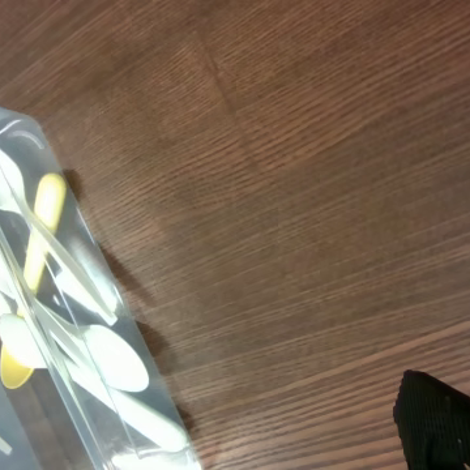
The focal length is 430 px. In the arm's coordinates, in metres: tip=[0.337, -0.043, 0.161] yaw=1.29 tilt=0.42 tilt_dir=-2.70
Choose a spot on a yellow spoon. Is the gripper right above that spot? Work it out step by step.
Yellow spoon: at (51, 195)
Spot straight below the gripper: (272, 259)
Offset right in the image: about -0.147 m
Offset up in the image: about 0.039 m
Image right, in the arm's axes = (cos(yaw), sin(yaw)) = (cos(1.29), sin(1.29)) = (0.277, 0.961)
Image up, in the arm's axes = (-sin(yaw), cos(yaw)) = (-0.961, 0.277)
Move = offset right * image right + offset up * image up = -0.147 * (0.277, 0.961) + 0.039 * (-0.961, 0.277) = (-0.078, -0.130) m
Goal = tip + move = (0.337, -0.043) + (-0.078, -0.130) = (0.259, -0.173) m
Length of the move = sqrt((-0.078)^2 + (-0.130)^2) = 0.152 m
Lined up (within 0.02 m)? 0.152 >= 0.02, so no
